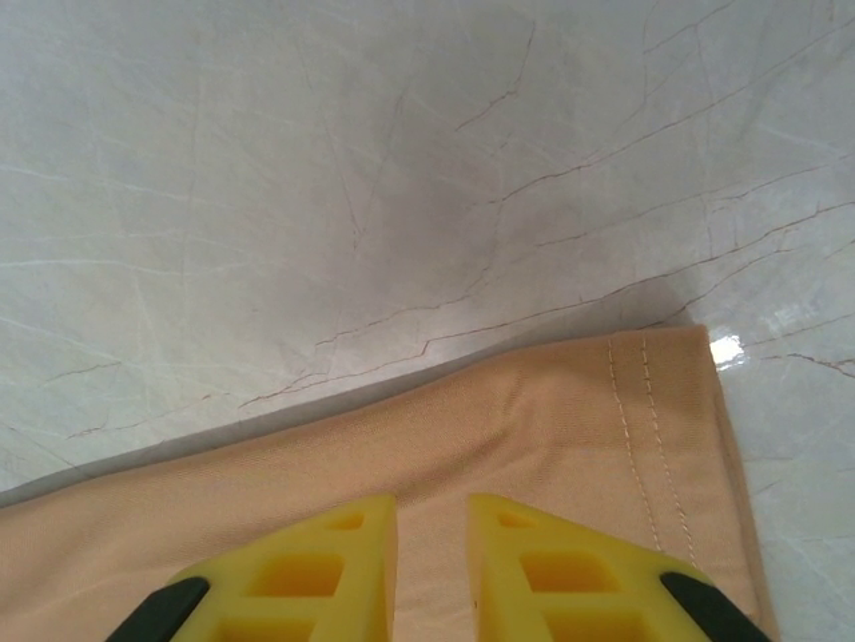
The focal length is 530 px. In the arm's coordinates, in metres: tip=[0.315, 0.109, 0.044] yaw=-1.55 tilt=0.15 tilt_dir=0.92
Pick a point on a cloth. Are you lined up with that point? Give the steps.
Cloth: at (607, 434)
Going straight down, the gripper lands at: (445, 420)
Error right in the picture: about 0.037 m
Error up in the picture: about -0.001 m
Picture right, in the arm's axes = (cos(yaw), sin(yaw)) = (cos(-1.55), sin(-1.55)) = (0.021, -1.000)
Picture up, in the arm's axes = (-sin(yaw), cos(yaw)) = (1.000, 0.021)
Move = error right * picture right + error up * picture up = 0.037 * (0.021, -1.000) + (-0.001) * (1.000, 0.021) = (0.000, -0.037) m
Goal = tip + move = (0.315, 0.109) + (0.000, -0.037) = (0.315, 0.072) m
Distance to move = sqrt(0.000^2 + (-0.037)^2) = 0.037 m
Lined up (within 0.02 m)? 0.037 >= 0.02, so no
